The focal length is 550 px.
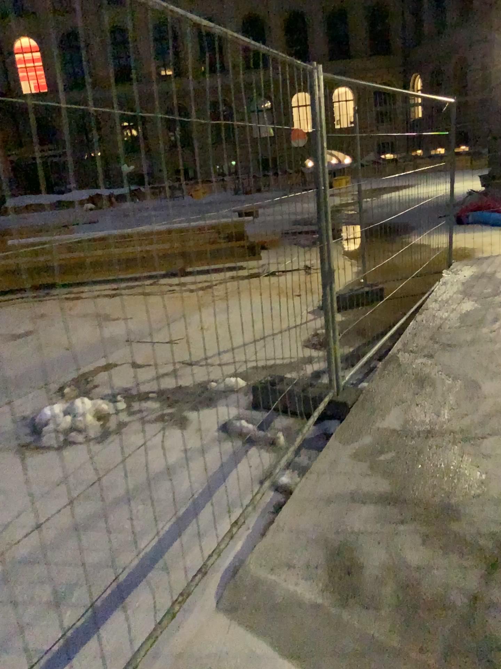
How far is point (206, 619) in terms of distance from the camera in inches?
75.3

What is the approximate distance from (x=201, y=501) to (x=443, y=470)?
116 cm

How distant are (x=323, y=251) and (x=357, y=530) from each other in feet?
3.76

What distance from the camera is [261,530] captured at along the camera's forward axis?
7.58 feet

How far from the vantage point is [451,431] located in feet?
9.34

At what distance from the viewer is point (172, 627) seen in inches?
72.2

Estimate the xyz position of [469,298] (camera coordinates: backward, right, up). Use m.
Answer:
(-4.76, 1.89, 0.25)

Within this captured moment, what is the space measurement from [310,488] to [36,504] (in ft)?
4.30

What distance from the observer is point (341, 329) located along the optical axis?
341 centimetres

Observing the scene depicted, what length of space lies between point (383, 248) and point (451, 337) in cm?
82

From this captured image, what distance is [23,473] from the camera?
7.13 feet

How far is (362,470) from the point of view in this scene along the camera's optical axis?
2.62 m

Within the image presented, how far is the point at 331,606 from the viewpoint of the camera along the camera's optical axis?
73.9 inches

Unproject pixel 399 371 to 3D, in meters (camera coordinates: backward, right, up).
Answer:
(-3.68, 1.00, -0.29)

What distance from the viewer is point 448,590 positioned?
187 cm

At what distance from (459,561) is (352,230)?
198 cm

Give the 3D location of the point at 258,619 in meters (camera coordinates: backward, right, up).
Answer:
(-1.87, 0.03, -0.99)
